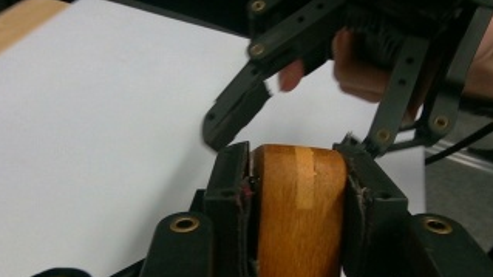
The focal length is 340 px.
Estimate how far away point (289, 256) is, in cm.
8.4
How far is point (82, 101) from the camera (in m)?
0.362
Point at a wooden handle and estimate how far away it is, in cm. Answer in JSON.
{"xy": [297, 231], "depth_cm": 8.4}
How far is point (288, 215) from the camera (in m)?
0.084
